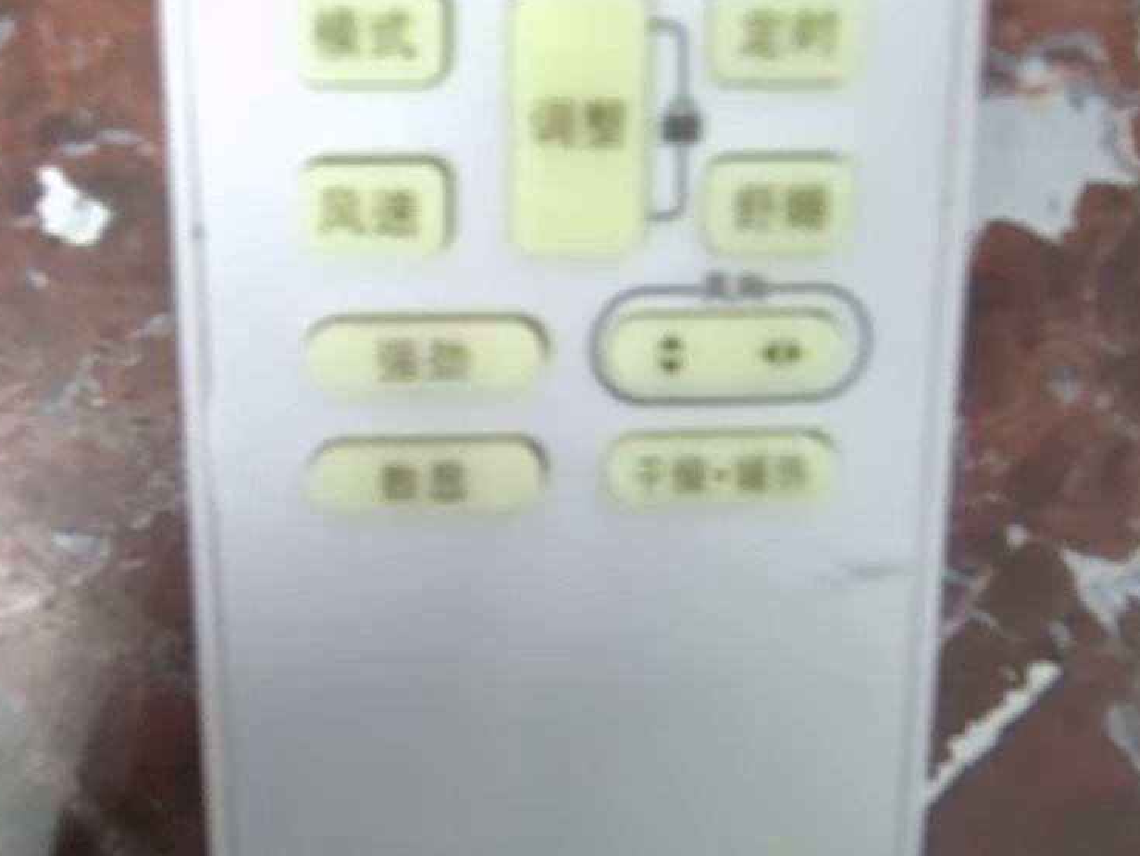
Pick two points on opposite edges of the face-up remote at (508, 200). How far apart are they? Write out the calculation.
Physical size ≈ 5.5 cm
Edge pixels: (170, 200), (978, 200)
Size in pixels = 978 - 170 = 808 px
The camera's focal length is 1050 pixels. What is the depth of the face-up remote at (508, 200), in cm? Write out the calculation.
Distance from the camera = focal length × physical size / size in pixels = 1050 × 5.5 / 808 = 7.1 cm
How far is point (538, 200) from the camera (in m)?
0.069
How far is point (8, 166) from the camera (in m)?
0.085
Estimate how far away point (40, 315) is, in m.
0.087
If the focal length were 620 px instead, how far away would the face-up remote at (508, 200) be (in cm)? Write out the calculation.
Distance from the camera = focal length × physical size / size in pixels = 620 × 5.5 / 808 = 4.2 cm
